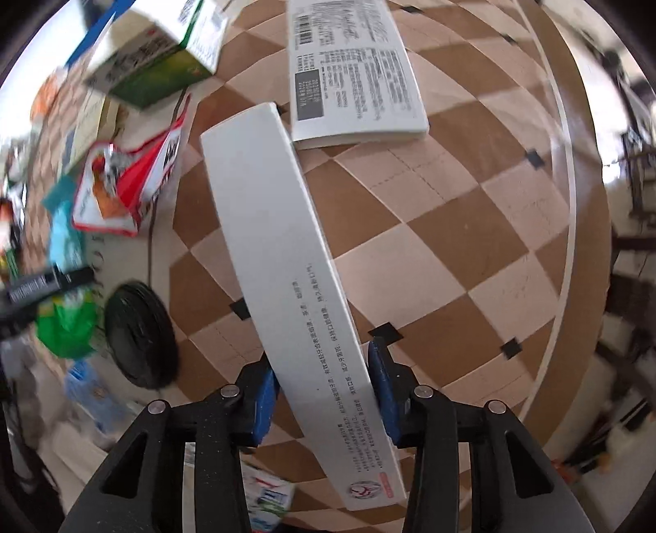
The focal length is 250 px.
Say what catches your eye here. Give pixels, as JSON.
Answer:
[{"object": "black round disc", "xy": [142, 332]}, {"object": "flat white printed box", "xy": [357, 78]}]

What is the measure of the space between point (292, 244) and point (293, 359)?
0.043 m

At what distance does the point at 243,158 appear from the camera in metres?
0.084

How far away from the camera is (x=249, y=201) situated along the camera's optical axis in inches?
3.38

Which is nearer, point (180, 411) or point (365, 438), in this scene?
point (180, 411)

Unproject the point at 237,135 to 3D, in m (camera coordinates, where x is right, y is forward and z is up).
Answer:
(-0.035, 0.082, 0.055)

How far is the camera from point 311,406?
9.4cm

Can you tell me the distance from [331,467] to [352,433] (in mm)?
26

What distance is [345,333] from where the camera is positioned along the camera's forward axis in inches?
3.50

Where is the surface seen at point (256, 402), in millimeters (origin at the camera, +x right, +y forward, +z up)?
(-24, 76, -42)

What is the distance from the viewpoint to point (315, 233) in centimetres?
8.6

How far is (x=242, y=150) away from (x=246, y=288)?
0.172ft

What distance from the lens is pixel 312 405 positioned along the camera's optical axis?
0.094m

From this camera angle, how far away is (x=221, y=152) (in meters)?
0.084

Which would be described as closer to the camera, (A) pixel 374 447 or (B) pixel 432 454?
(B) pixel 432 454

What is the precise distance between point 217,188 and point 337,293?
0.060 metres

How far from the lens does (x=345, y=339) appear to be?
89 millimetres
